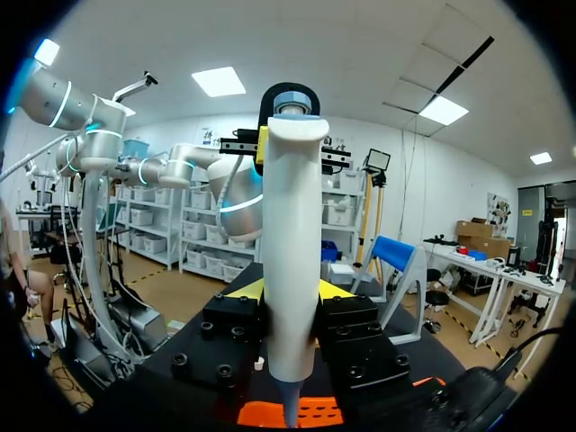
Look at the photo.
what is distance of the surface at column 172, row 226 to the camera
Reply in plain English. The surface at column 172, row 226 appears at a camera distance of 2.7 m.
In terms of distance from the camera, does the surface at column 204, row 84 exceed the surface at column 131, row 180? Yes.
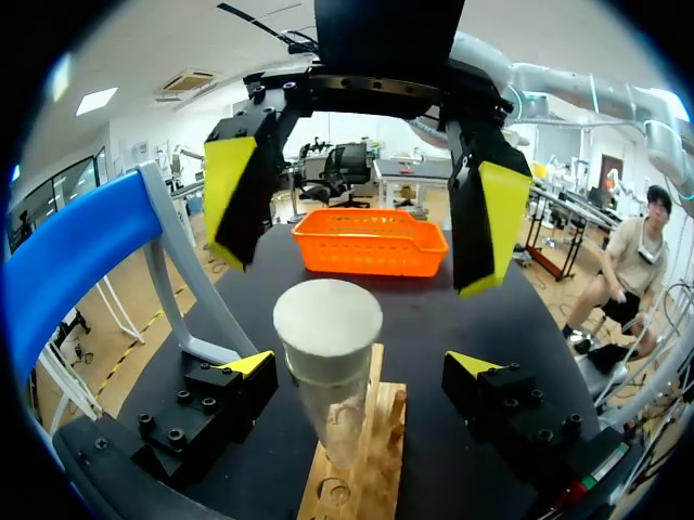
what is distance of the surface at column 393, row 192 to the camera
Reply in plain English. The surface at column 393, row 192 appears at a camera distance of 1.7 m.
In terms of distance from the camera, does the surface at column 541, row 373 exceed the surface at column 205, row 113? No.
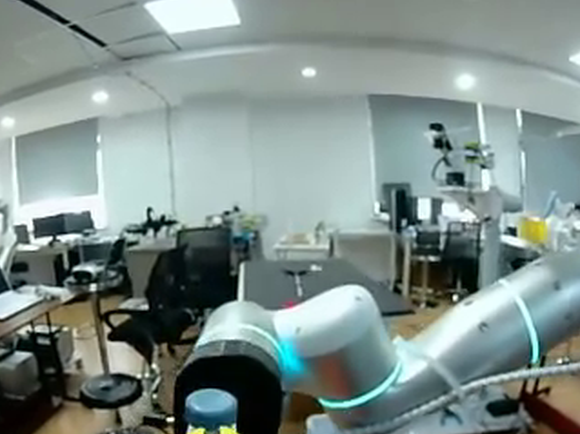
what is distance of the surface at column 17, row 89 to the camera
Reply in plain English. The surface at column 17, row 89 appears at a camera distance of 3.2 m.
In terms of distance from the camera, does the surface at column 362, row 53 exceed the surface at column 477, row 120? No.
